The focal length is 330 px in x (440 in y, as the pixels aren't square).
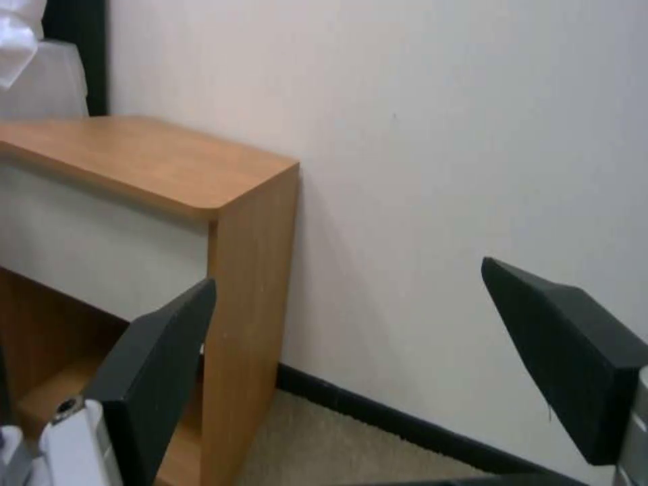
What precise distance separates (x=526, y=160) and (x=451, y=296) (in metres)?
0.240

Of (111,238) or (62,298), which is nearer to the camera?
(111,238)

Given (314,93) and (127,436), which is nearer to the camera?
(127,436)

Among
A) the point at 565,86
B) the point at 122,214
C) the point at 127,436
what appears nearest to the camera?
the point at 127,436

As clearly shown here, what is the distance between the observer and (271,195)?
55.5cm

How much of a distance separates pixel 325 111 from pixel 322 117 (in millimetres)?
11

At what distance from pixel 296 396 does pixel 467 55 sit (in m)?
0.683

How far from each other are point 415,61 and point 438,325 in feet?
1.329

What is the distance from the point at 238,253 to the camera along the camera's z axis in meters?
0.476

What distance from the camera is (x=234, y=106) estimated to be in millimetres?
703

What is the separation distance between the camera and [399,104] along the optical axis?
625 mm

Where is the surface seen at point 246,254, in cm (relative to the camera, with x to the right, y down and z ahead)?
(-12.1, 1.4, 50.1)

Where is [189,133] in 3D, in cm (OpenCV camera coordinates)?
(-28.5, -17.1, 68.5)

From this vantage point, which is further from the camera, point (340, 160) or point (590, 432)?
point (340, 160)

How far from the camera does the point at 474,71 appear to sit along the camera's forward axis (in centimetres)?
58.2

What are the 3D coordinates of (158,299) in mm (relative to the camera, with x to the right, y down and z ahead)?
(-227, 58, 445)

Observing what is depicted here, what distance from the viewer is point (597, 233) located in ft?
1.943

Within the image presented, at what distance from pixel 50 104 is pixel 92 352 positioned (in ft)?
1.265

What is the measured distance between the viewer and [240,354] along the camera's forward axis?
1.837 ft

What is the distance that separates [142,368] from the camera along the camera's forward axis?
0.084 metres

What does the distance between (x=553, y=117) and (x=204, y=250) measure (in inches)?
23.49

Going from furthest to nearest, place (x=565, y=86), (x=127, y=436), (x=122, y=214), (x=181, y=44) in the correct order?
(x=181, y=44)
(x=565, y=86)
(x=122, y=214)
(x=127, y=436)

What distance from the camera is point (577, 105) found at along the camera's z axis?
556 mm
